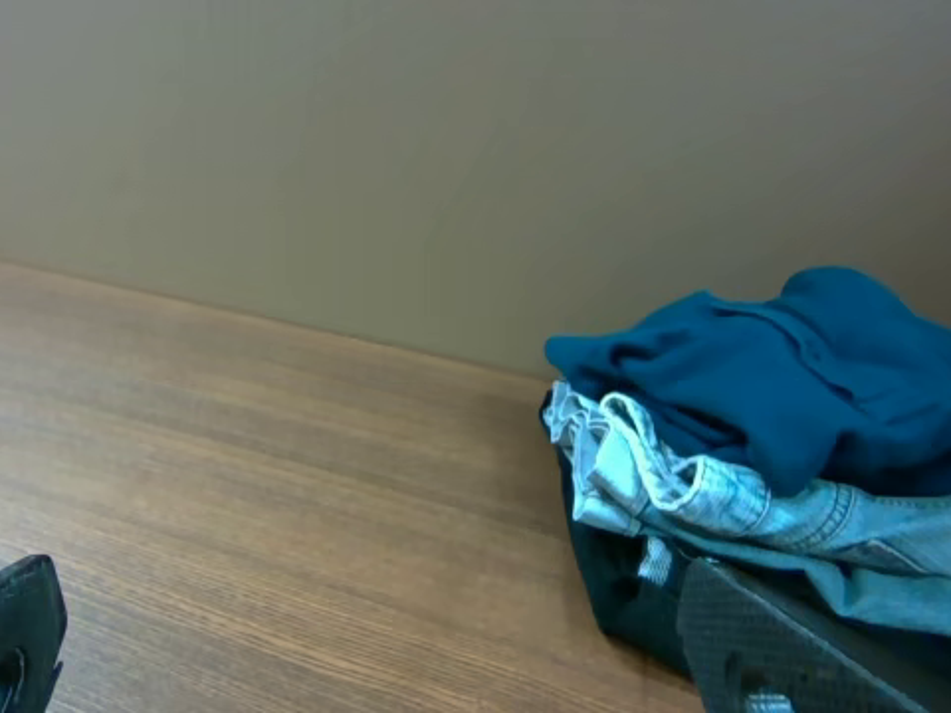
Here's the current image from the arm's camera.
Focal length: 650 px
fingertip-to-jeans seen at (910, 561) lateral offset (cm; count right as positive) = 27
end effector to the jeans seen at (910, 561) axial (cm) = 19
